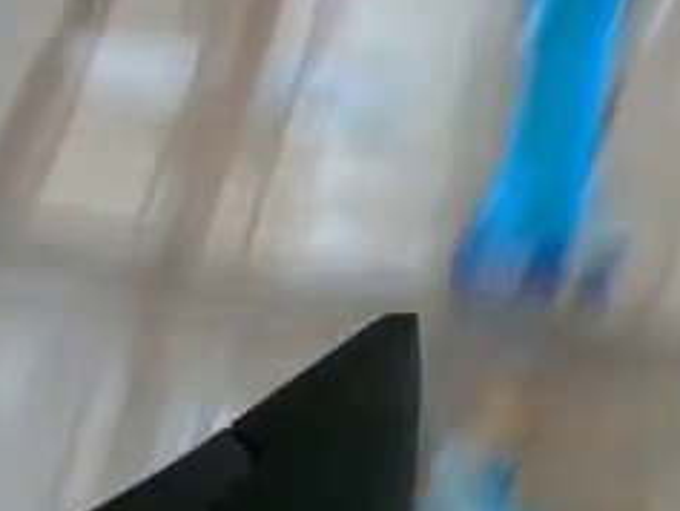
Operator: At what distance from the camera does point (669, 483) appear?
Robot: Roughly 23.9 cm.
Operator: Would you say point (274, 437) or point (328, 101) is farther from the camera?
Robot: Point (328, 101).
Operator: What's the z-distance of point (618, 282) from the camera?
Robot: Roughly 25.2 cm.
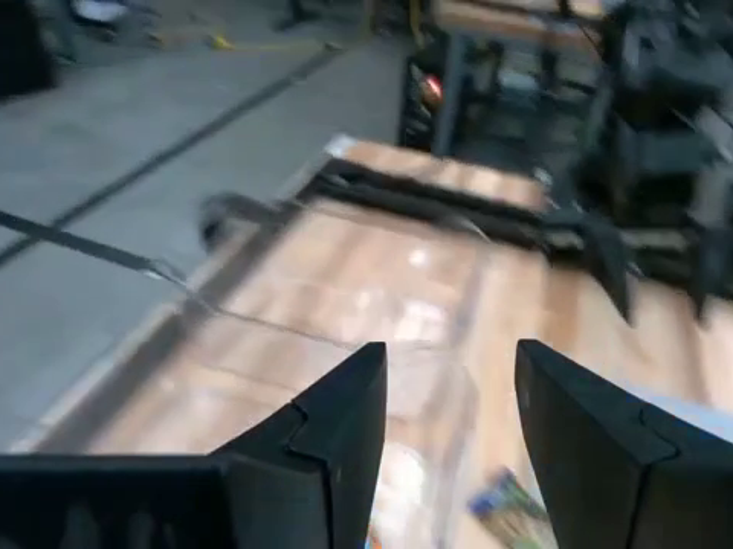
Operator: At what distance from the camera does point (483, 99) appear?
Robot: Roughly 247.2 cm.
Operator: Would you say point (148, 72) or point (539, 35) is farther from the camera?
Robot: Point (148, 72).
Operator: What's the z-distance of point (321, 260) from the camera?
Robot: Roughly 58.1 cm.
